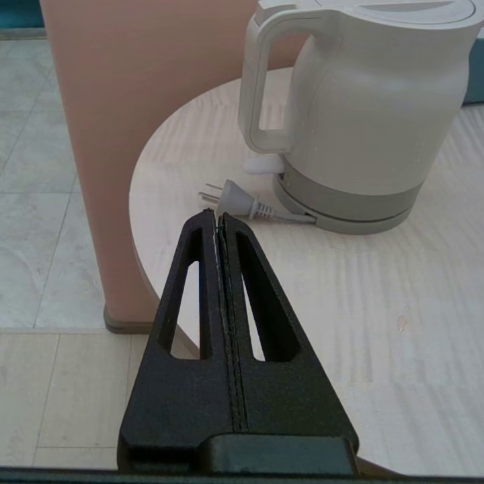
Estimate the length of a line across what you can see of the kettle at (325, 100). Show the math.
Real size ≈ 17.6 cm
Edges: (240, 86), (452, 121)
Size in the image = √((452 − 240)² + (121 − 86)²) = 215 px
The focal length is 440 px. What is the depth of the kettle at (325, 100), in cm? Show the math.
Distance from the camera = focal length × real size ÷ size in the image = 440 × 17.6 ÷ 215 = 36.0 cm
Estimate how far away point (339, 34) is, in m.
0.325
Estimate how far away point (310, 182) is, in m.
0.404
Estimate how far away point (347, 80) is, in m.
0.336
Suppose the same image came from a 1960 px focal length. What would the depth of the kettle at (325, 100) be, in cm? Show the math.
Distance from the camera = focal length × real size ÷ size in the image = 1960 × 17.6 ÷ 215 = 160.4 cm
